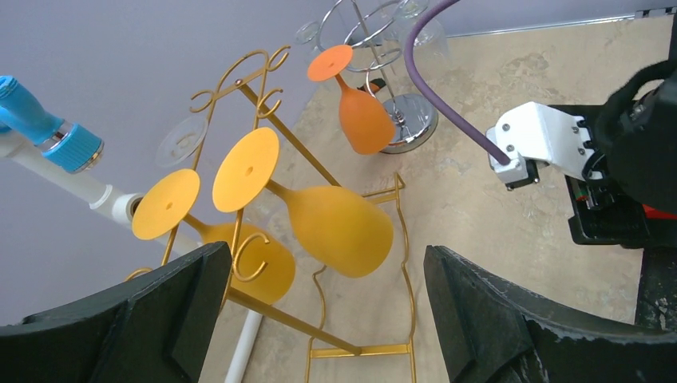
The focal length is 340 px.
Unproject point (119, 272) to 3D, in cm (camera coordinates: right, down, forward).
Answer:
(-39.9, 13.9, 60.5)

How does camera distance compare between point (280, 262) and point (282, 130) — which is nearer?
point (280, 262)

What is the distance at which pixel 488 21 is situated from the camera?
2.545ft

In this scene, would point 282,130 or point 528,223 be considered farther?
point 528,223

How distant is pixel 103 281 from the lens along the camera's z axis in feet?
1.920

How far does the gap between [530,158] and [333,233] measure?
17.1 cm

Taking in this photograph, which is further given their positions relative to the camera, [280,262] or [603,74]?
[603,74]

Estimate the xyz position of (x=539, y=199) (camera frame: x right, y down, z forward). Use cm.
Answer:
(28.8, 0.7, 50.2)

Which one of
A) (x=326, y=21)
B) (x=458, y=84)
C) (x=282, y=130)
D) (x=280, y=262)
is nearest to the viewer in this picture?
(x=280, y=262)

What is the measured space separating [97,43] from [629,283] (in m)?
0.811

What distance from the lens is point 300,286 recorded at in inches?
23.81

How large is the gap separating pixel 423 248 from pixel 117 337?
19.75 inches

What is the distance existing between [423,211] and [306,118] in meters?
0.434

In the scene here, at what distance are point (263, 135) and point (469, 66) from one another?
586 mm

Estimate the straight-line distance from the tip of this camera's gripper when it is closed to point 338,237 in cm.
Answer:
16.7

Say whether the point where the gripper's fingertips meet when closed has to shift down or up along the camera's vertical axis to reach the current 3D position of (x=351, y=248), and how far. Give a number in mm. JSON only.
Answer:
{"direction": "down", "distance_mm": 27}

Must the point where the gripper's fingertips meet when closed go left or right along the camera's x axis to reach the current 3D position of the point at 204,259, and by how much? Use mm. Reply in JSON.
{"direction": "left", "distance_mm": 41}

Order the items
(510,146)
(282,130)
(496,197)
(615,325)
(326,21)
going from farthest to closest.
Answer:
(326,21)
(496,197)
(282,130)
(510,146)
(615,325)

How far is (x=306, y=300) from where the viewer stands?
1.921 feet

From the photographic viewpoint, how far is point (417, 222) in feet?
1.874

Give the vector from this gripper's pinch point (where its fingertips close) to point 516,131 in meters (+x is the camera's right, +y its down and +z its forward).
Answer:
(0.140, -0.073, 0.113)

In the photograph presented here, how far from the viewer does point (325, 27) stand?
2.997 ft

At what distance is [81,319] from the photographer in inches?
2.64

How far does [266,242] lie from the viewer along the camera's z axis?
14.14 inches

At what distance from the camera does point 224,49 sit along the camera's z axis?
2.287 ft

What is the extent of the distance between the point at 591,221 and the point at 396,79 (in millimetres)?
613

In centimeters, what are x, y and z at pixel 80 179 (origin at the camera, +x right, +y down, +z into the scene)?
(-28.3, -1.6, 36.4)
